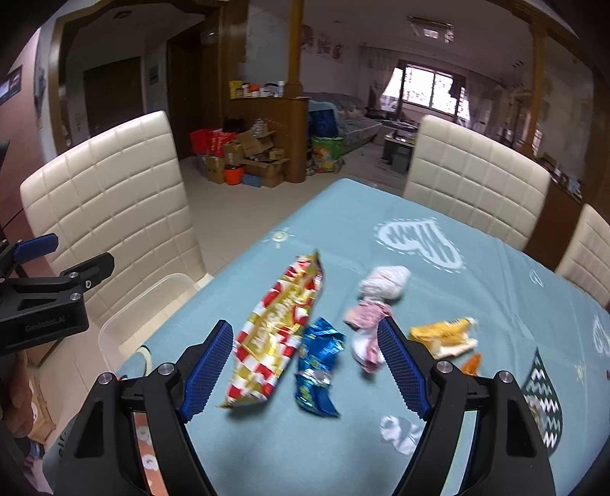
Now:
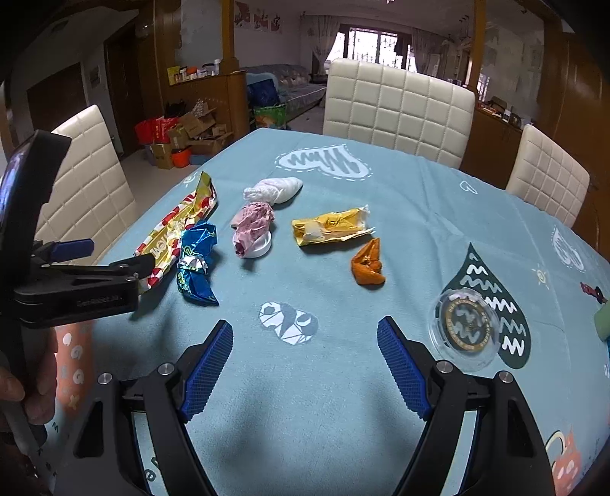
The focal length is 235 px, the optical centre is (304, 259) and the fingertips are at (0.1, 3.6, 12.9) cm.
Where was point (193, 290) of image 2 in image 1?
[318, 407]
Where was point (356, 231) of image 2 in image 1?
[465, 346]
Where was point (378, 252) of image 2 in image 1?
[477, 365]
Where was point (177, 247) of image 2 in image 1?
[289, 344]
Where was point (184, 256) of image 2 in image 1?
[309, 368]
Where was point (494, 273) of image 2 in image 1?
[549, 376]
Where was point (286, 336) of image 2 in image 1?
[401, 448]
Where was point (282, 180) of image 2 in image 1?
[396, 272]
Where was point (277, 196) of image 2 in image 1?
[394, 293]
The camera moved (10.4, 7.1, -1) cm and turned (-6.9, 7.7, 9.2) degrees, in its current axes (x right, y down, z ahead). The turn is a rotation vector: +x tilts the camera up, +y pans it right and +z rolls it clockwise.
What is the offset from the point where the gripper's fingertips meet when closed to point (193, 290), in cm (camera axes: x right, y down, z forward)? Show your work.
Same point in image 1: (318, 407)
Lens distortion: too large to triangulate
Depth: about 19.1 cm
Right of the camera: about -9.9 cm
Down from the camera: about 2.7 cm
Offset = (right, down, depth) - fingertips = (-9.9, 2.7, 19.1) - (0.1, 3.6, 12.9) = (-10.0, -0.9, 6.2) cm
Would closing now pinch that exact spot? no
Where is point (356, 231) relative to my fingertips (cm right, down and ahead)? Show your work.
Same point in image 1: (465, 346)
Lens distortion: too large to triangulate
Depth: about 25.1 cm
Right of the camera = (x - centre x) * depth / focal length = (356 - 304) * 25.1 / 235 = 5.6 cm
Down from the camera = (y - centre y) * depth / focal length = (231 - 259) * 25.1 / 235 = -3.0 cm
Offset = (right, down, depth) - fingertips = (5.6, -3.0, 25.1) - (0.1, 3.6, 12.9) = (5.5, -6.6, 12.2) cm
Would closing now pinch that exact spot? no
